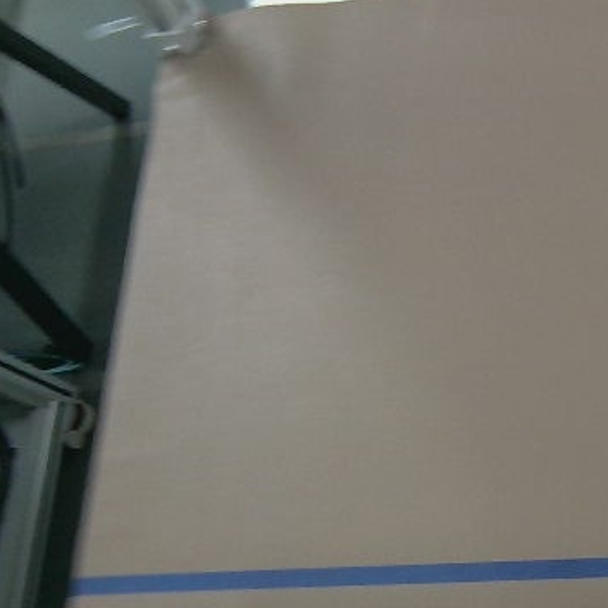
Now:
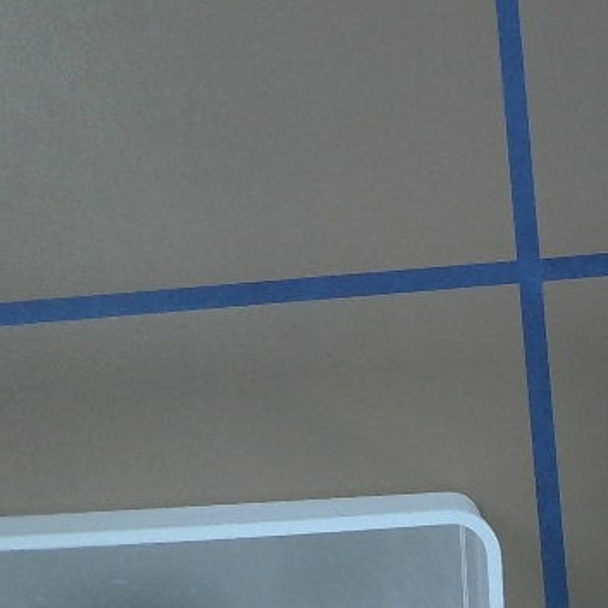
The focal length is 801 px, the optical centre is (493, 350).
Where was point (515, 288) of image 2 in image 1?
out of view
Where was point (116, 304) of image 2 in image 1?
[449, 572]
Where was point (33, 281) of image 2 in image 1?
[385, 550]
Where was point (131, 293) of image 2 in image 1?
[462, 564]
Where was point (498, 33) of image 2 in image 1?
out of view
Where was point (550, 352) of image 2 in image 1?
out of view
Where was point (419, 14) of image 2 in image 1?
out of view
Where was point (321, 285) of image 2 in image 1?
out of view
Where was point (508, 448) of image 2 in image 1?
out of view
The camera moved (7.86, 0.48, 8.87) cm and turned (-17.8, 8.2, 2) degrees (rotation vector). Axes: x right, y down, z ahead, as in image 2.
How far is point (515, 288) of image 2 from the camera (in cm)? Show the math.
In image 1: out of view, so can't triangulate
Estimated depth ≈ 34.4 cm
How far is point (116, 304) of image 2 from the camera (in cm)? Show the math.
In image 1: (449, 572)
Lens distortion: small
Corrected for the turn = (449, 572) rotated by (17.8, -8.2, -2) degrees = (339, 322)
Parallax in x = 339 - 116 = 223 px
Pixels from centre = 339 - 493 = -154 px
Depth = (focal length × move right - pixels from centre × move ahead) / parallax = (801 × 7.86 - (-154) × 8.87) / 223 = (6295.86 - (-1365.98)) / 223 = 7661.84 / 223 = 34.4 cm
